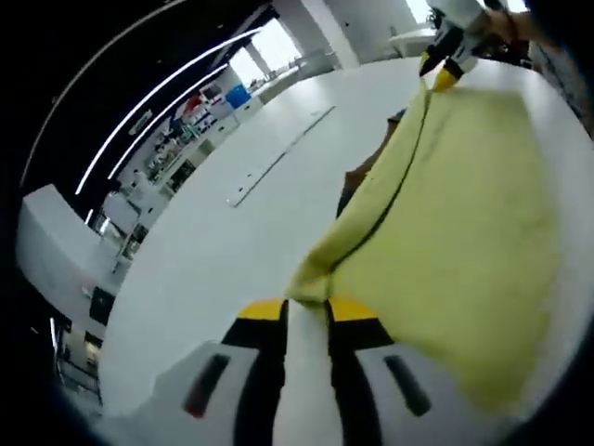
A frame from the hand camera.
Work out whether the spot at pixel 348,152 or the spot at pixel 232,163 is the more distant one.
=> spot at pixel 232,163
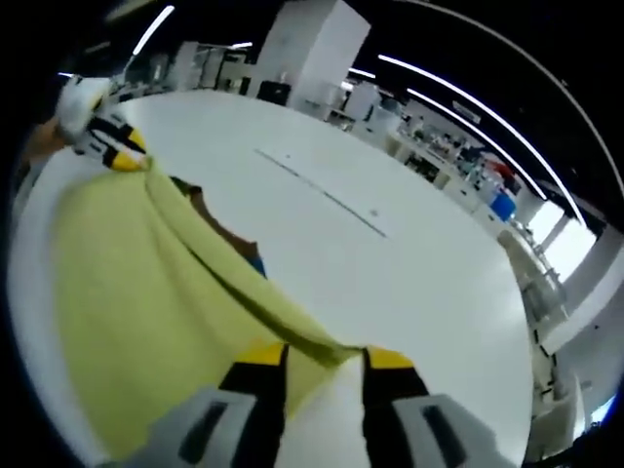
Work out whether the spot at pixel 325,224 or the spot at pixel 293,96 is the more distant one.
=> spot at pixel 293,96
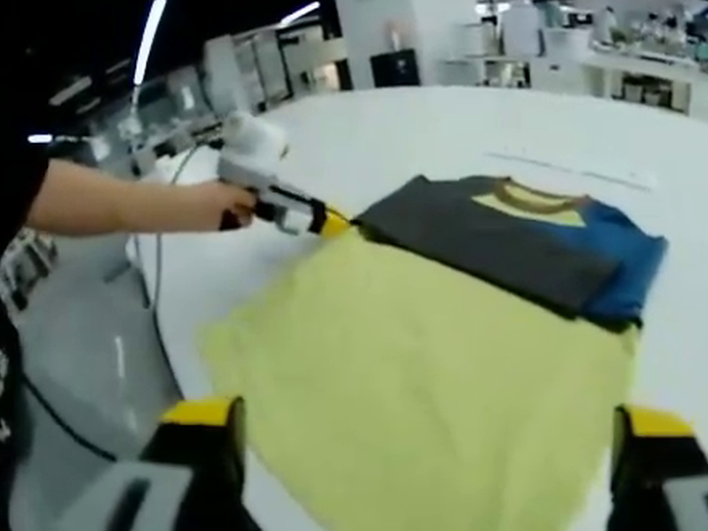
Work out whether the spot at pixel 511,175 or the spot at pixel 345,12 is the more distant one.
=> spot at pixel 345,12
